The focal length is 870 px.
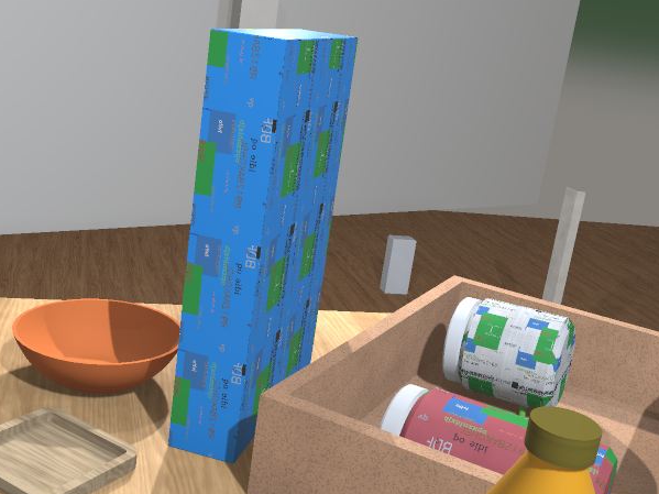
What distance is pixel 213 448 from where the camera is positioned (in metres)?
0.635

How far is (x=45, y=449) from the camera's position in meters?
0.610

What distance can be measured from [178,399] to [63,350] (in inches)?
6.88

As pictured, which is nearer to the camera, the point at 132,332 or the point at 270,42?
the point at 270,42

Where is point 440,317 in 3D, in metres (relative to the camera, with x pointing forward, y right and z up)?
(0.853, 0.107, -0.068)

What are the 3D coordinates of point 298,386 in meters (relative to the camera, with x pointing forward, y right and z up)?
(0.597, -0.021, -0.095)

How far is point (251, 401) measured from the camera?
646mm

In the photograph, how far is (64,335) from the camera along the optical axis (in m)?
0.765

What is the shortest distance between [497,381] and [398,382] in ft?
0.287

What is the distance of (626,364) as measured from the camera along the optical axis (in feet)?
2.725

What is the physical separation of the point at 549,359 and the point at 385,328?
139mm

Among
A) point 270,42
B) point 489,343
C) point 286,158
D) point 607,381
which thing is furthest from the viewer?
point 607,381

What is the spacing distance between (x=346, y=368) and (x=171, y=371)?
0.606 feet

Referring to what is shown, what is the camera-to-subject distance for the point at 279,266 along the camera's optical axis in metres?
0.648

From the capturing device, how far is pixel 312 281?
769mm

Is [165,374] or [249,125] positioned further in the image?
[165,374]

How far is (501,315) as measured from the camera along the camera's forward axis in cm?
76.9
